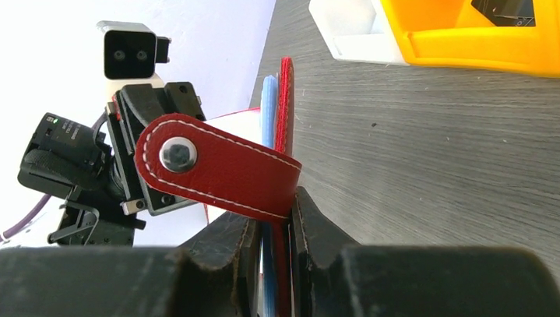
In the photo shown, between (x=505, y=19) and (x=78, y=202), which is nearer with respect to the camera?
(x=505, y=19)

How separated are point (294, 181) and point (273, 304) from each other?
0.042m

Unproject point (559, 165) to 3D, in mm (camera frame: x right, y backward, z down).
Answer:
(162, -191, 4)

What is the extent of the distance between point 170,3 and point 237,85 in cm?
21.5

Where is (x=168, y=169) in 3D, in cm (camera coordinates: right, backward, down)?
(-2.8, -8.4, 0.3)

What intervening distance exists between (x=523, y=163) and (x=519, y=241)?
0.048 meters

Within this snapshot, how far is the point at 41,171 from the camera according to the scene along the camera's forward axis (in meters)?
0.296

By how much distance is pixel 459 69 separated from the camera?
0.265 meters

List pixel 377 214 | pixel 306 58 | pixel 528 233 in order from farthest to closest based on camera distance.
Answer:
1. pixel 306 58
2. pixel 377 214
3. pixel 528 233

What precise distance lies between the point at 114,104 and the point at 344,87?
0.259 m

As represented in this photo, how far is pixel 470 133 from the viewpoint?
245mm

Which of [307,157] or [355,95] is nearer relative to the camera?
[355,95]

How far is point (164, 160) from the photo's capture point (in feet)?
0.272

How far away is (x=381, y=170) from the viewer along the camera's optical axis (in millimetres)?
324

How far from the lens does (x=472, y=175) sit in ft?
0.783

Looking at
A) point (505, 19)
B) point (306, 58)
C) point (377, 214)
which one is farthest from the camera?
point (306, 58)

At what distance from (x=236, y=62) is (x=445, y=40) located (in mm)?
592

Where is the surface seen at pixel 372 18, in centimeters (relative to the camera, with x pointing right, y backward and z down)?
(10.4, -37.0, -15.7)

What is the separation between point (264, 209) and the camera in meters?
0.096

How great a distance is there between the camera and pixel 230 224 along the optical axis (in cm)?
9.4

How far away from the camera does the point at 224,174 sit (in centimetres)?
8.9

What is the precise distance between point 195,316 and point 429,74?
0.980ft

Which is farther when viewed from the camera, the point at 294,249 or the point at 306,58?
the point at 306,58
